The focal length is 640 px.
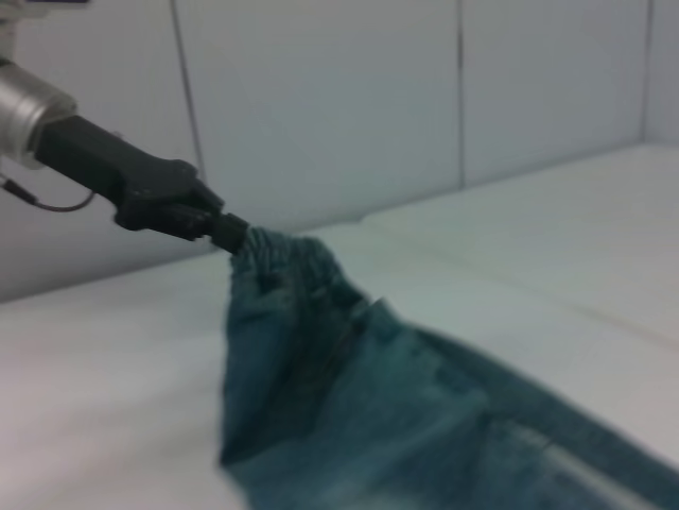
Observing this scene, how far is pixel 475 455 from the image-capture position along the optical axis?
369mm

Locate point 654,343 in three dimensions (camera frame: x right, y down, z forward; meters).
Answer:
(0.224, 0.063, 0.473)

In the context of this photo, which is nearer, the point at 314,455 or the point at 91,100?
the point at 314,455

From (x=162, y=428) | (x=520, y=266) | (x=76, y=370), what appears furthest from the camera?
(x=520, y=266)

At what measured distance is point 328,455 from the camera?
37.9cm

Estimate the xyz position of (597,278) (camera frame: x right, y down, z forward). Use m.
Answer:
(0.231, 0.020, 0.595)

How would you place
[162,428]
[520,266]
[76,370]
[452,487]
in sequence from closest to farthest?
[452,487] < [162,428] < [76,370] < [520,266]

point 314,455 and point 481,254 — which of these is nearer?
point 314,455

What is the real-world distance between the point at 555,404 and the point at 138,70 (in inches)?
20.92

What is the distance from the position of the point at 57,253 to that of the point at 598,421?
0.58 meters

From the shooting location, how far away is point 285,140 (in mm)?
779

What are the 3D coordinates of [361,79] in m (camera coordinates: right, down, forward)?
(0.018, -0.219, 0.795)

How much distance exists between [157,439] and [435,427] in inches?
6.99

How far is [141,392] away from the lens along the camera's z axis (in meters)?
0.47

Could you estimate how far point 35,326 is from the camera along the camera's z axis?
0.62m

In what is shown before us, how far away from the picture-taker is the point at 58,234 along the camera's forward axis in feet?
2.31

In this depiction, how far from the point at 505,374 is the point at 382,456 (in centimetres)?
12.3

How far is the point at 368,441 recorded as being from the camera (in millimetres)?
384

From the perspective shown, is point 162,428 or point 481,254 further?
point 481,254

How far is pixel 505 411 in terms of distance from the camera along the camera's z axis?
40.8 cm

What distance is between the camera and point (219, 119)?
0.74 meters

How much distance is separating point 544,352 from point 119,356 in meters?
0.34

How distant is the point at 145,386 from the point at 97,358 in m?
0.08
